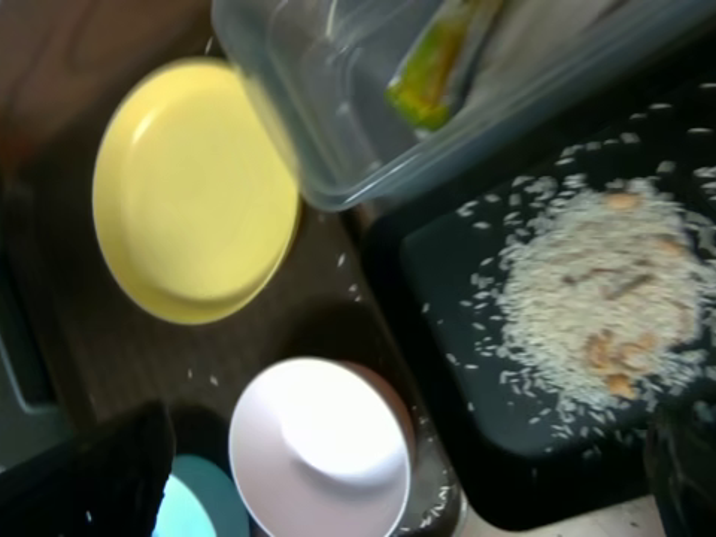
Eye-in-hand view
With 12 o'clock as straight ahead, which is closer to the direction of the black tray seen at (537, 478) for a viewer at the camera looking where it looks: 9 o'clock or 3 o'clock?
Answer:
3 o'clock
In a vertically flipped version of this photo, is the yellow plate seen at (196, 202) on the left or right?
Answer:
left
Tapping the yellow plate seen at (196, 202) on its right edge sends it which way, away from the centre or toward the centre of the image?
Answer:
away from the centre
